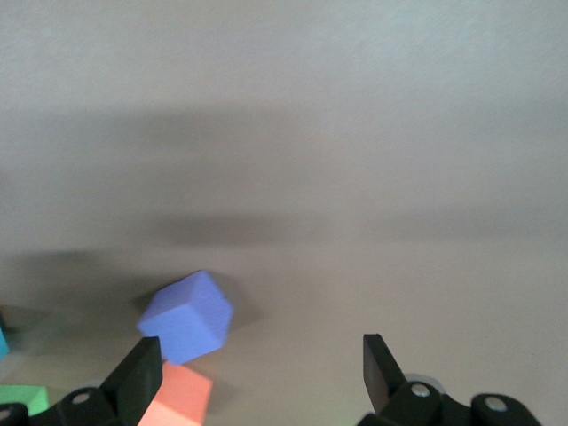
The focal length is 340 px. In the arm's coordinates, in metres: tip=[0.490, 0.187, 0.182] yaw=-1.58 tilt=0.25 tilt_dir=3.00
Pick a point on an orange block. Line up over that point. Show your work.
Orange block: pixel (180, 401)
Going straight down, the gripper lands at: (279, 208)
Offset right in the image ≈ -0.110 m
Offset up in the image ≈ -0.211 m
Image right, in the arm's axes = (cos(yaw), sin(yaw)) = (cos(-1.58), sin(-1.58)) = (-0.009, -1.000)
Image up, in the arm's axes = (-sin(yaw), cos(yaw)) = (1.000, -0.009)
Move = offset right * image right + offset up * image up = -0.110 * (-0.009, -1.000) + (-0.211) * (1.000, -0.009) = (-0.210, 0.112) m
New position = tip + move = (0.490, 0.187) + (-0.210, 0.112) = (0.280, 0.299) m
Length of the move = sqrt((-0.210)^2 + 0.112^2) = 0.238 m
Lined up before moving (within 0.02 m)? 0.238 >= 0.02, so no
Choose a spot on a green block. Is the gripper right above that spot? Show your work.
Green block: pixel (24, 394)
Going straight down, the gripper lands at: (279, 208)
Offset right in the image ≈ -0.315 m
Offset up in the image ≈ -0.237 m
Image right, in the arm's axes = (cos(yaw), sin(yaw)) = (cos(-1.58), sin(-1.58)) = (-0.009, -1.000)
Image up, in the arm's axes = (-sin(yaw), cos(yaw)) = (1.000, -0.009)
Move = offset right * image right + offset up * image up = -0.315 * (-0.009, -1.000) + (-0.237) * (1.000, -0.009) = (-0.234, 0.317) m
New position = tip + move = (0.490, 0.187) + (-0.234, 0.317) = (0.256, 0.504) m
Length of the move = sqrt((-0.234)^2 + 0.317^2) = 0.394 m
Lined up (within 0.02 m)? 0.394 >= 0.02, so no
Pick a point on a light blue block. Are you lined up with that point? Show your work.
Light blue block: pixel (188, 314)
Going straight down, the gripper lands at: (279, 208)
Offset right in the image ≈ -0.082 m
Offset up in the image ≈ -0.083 m
Image right, in the arm's axes = (cos(yaw), sin(yaw)) = (cos(-1.58), sin(-1.58)) = (-0.009, -1.000)
Image up, in the arm's axes = (-sin(yaw), cos(yaw)) = (1.000, -0.009)
Move = offset right * image right + offset up * image up = -0.082 * (-0.009, -1.000) + (-0.083) * (1.000, -0.009) = (-0.082, 0.083) m
New position = tip + move = (0.490, 0.187) + (-0.082, 0.083) = (0.408, 0.270) m
Length of the move = sqrt((-0.082)^2 + 0.083^2) = 0.117 m
Lined up (within 0.02 m)? 0.117 >= 0.02, so no
